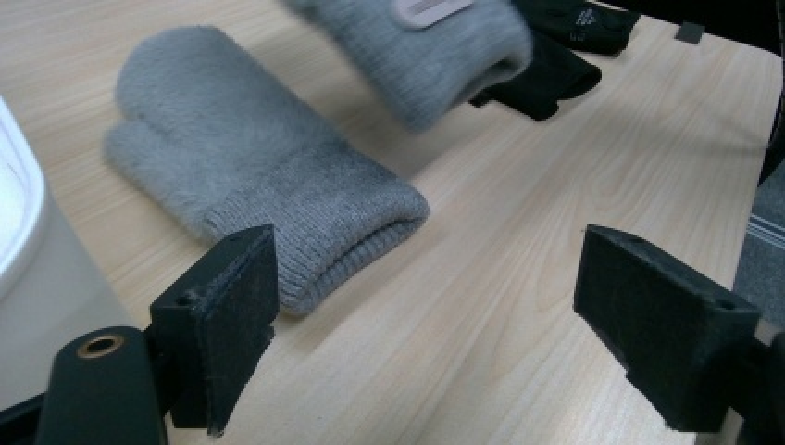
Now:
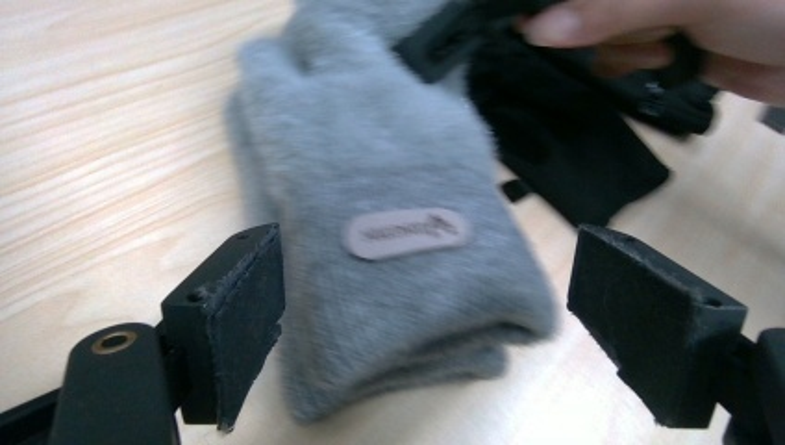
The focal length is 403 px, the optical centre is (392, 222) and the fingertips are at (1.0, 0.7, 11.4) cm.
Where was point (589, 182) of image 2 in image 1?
[534, 82]
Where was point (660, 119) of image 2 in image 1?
[587, 43]
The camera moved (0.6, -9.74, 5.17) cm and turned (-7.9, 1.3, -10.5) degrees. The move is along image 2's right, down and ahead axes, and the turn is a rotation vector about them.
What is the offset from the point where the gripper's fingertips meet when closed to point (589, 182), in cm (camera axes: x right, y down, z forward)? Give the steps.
In image 1: (534, 82)
Lens distortion: small
With the camera's turn undone = (534, 82) rotated by (7.9, -1.3, 10.5) degrees = (561, 48)
Parallax in y = 48 - 182 = -134 px
Pixels from centre = 48 - 222 = -174 px
Depth = (focal length · move down - pixels from centre · move ahead) / parallax = (403 · (-9.74) - (-174) · 5.17) / (-134) = (-3925.22 - (-899.58)) / (-134) = -3025.64 / (-134) = 22.6 cm
Right of the camera = (x - centre x) · depth / focal length = (589 - 392) · 22.6 / 403 = 11.0 cm
Down from the camera = (y - centre y) · depth / focal length = (182 - 222) · 22.6 / 403 = -2.2 cm
Offset = (right, down, depth) - fingertips = (11.0, -2.2, 22.6) - (1.0, 0.7, 11.4) = (10.0, -2.9, 11.2) cm
Between the fingers? no
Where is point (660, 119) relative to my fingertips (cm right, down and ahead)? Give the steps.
In image 1: (587, 43)
Lens distortion: small
With the camera's turn undone = (587, 43) rotated by (7.9, -1.3, 10.5) degrees = (625, 16)
Parallax in y = 16 - 119 = -103 px
Pixels from centre = 16 - 222 = -206 px
Depth = (focal length · move down - pixels from centre · move ahead) / parallax = (403 · (-9.74) - (-206) · 5.17) / (-103) = (-3925.22 - (-1065.02)) / (-103) = -2860.2 / (-103) = 27.8 cm
Right of the camera = (x - centre x) · depth / focal length = (660 - 392) · 27.8 / 403 = 18.5 cm
Down from the camera = (y - centre y) · depth / focal length = (119 - 222) · 27.8 / 403 = -7.1 cm
Offset = (right, down, depth) - fingertips = (18.5, -7.1, 27.8) - (1.0, 0.7, 11.4) = (17.5, -7.8, 16.4) cm
Between the fingers? no
